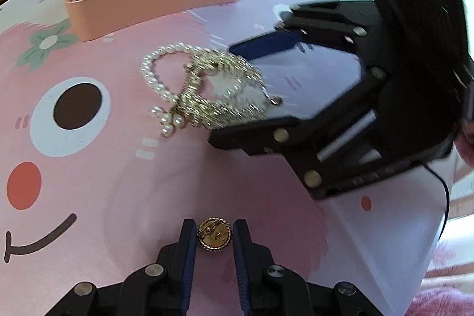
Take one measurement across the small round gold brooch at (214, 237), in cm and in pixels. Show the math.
Physical span ≈ 2.0 cm
Edge pixels: (214, 216), (214, 251)
Apparent span = 251 - 216 = 35 px
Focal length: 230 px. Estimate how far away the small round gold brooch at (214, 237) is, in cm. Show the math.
Distance = focal length · physical span / apparent span = 230 · 2.0 / 35 = 13.1 cm
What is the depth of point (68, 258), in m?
0.113
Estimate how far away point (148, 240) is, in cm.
12.5
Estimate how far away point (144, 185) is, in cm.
13.6
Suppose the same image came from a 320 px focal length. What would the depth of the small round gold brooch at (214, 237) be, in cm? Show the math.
Distance = focal length · physical span / apparent span = 320 · 2.0 / 35 = 18.3 cm
